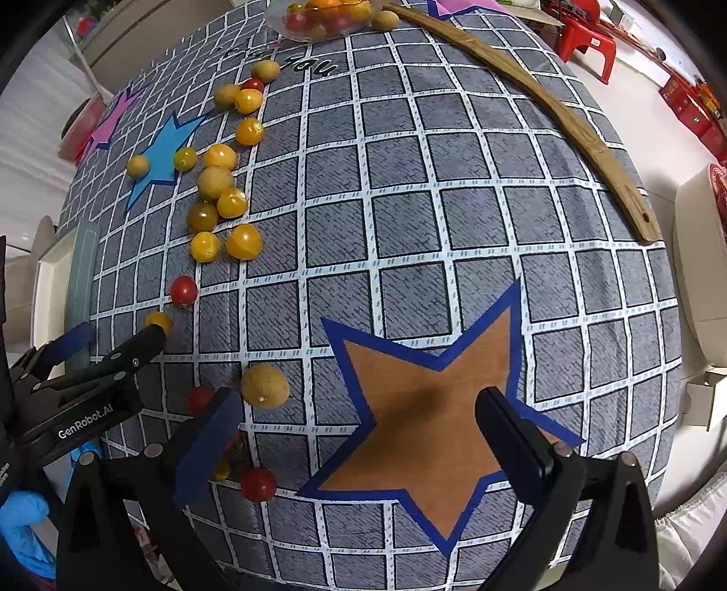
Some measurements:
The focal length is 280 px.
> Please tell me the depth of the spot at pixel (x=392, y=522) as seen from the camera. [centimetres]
Depth: 12.4 centimetres.
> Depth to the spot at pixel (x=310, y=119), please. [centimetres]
Looks like 16.5 centimetres.
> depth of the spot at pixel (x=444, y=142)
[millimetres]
That's 145 millimetres.
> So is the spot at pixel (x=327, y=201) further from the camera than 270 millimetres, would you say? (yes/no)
no
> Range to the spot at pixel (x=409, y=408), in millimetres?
Estimated at 132 millimetres.
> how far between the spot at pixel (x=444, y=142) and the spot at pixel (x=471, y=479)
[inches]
~7.7 inches
